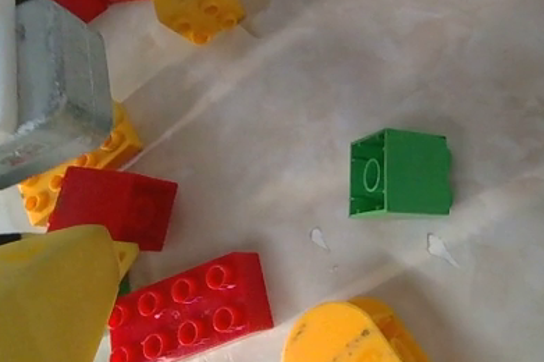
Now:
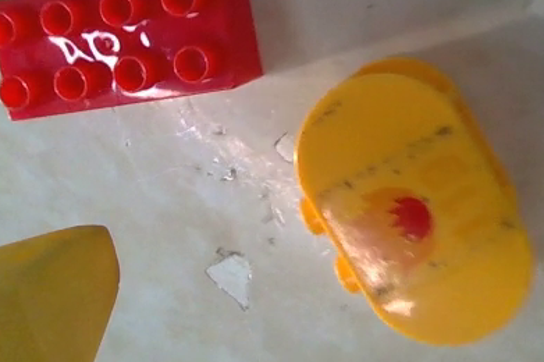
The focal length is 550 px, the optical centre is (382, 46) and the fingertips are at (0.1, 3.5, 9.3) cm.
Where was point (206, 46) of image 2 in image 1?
[232, 306]
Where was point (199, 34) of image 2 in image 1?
[228, 298]
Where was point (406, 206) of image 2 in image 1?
out of view
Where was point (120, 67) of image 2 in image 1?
[182, 329]
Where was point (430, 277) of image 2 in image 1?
out of view
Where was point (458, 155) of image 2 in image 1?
[375, 347]
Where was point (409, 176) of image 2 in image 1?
out of view
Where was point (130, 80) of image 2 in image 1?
[187, 337]
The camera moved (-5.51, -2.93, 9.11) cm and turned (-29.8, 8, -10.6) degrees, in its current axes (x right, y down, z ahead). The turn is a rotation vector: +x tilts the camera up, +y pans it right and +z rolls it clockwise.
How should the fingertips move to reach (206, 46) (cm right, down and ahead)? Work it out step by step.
Same point in image 1: (232, 306)
Lens distortion: small
Without the rotation = (232, 306) rotated by (29.8, -8, 10.6) degrees = (143, -29)
Disparity in y = -29 - 46 = -75 px
Pixels from centre = -29 - 46 = -75 px
Depth = (focal length · move down - pixels from centre · move ahead) / disparity = (550 · (-2.93) - (-75) · 9.11) / (-75) = (-1611.5 - (-683.25)) / (-75) = -928.25 / (-75) = 12.4 cm
Right of the camera = (x - centre x) · depth / focal length = (206 - 382) · 12.4 / 550 = -4.0 cm
Down from the camera = (y - centre y) · depth / focal length = (46 - 46) · 12.4 / 550 = 0.0 cm
Offset = (right, down, depth) - fingertips = (-4.0, 0.0, 12.4) - (0.1, 3.5, 9.3) = (-4.1, -3.5, 3.1) cm
Between the fingers? no
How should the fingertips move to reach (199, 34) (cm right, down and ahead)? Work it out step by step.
Same point in image 1: (228, 298)
Lens distortion: small
Without the rotation = (228, 298) rotated by (29.8, -8, 10.6) degrees = (139, -36)
Disparity in y = -36 - 34 = -70 px
Pixels from centre = -36 - 46 = -82 px
Depth = (focal length · move down - pixels from centre · move ahead) / disparity = (550 · (-2.93) - (-82) · 9.11) / (-70) = (-1611.5 - (-747.02)) / (-70) = -864.48 / (-70) = 12.3 cm
Right of the camera = (x - centre x) · depth / focal length = (199 - 382) · 12.3 / 550 = -4.1 cm
Down from the camera = (y - centre y) · depth / focal length = (34 - 46) · 12.3 / 550 = -0.3 cm
Offset = (right, down, depth) - fingertips = (-4.1, -0.3, 12.3) - (0.1, 3.5, 9.3) = (-4.2, -3.8, 3.0) cm
Between the fingers? no
